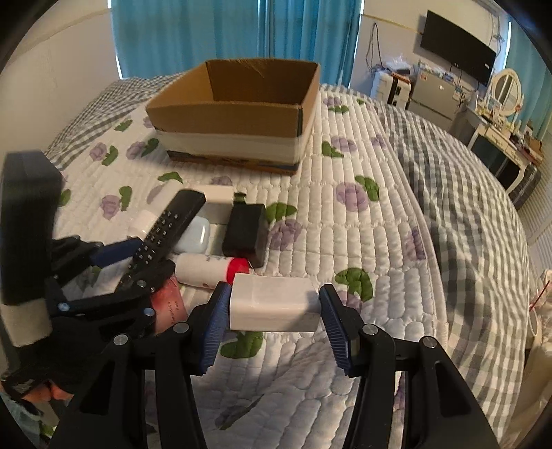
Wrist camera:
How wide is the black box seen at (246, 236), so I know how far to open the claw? Just about 4.6 cm.
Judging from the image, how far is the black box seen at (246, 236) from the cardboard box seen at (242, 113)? Around 13.5 cm.
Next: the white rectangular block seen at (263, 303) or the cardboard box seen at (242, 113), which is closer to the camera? The white rectangular block is closer.
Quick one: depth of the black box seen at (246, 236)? 21.7 cm from the camera.
